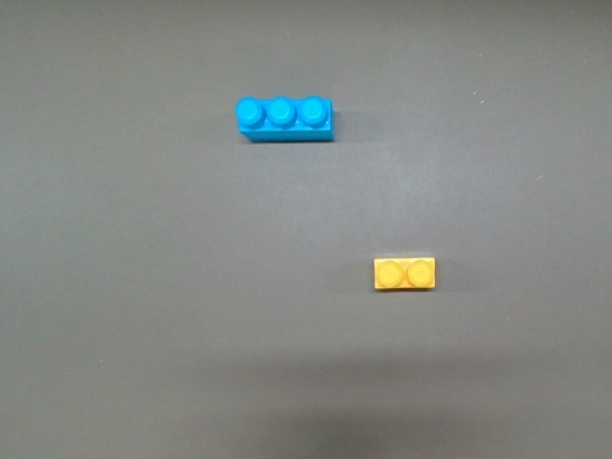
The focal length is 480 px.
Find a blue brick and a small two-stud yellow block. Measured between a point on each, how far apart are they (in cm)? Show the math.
Blue brick: at (279, 119), depth ≈ 47.7 cm
Small two-stud yellow block: at (398, 272), depth ≈ 49.7 cm
Difference in the image plane ≈ 19.2 cm
Depth difference = 49.7 - 47.7 = 2.0 cm
Straight-line distance = sqrt(difference in the image plane^2 + depth difference^2) = sqrt(19.2^2 + 2.0^2) = 19.3 cm
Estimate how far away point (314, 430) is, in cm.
55.6
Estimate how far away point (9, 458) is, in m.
0.567
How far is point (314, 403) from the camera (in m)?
0.552
